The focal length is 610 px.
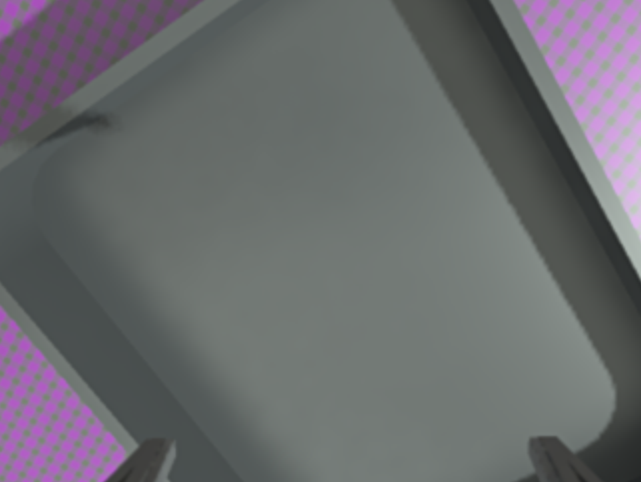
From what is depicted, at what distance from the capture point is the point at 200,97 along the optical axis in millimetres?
266

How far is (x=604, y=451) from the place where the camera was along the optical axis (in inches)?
12.11

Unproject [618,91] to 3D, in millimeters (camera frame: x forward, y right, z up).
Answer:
(254, 129, 65)

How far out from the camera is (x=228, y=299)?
296 mm

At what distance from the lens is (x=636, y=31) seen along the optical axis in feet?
0.808

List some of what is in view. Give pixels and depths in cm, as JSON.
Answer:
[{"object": "tray", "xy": [360, 293], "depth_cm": 29.0}]

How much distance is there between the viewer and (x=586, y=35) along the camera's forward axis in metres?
0.248

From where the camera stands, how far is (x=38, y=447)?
0.334 m

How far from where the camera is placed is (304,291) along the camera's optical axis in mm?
291

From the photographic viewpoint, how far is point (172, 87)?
26.5cm
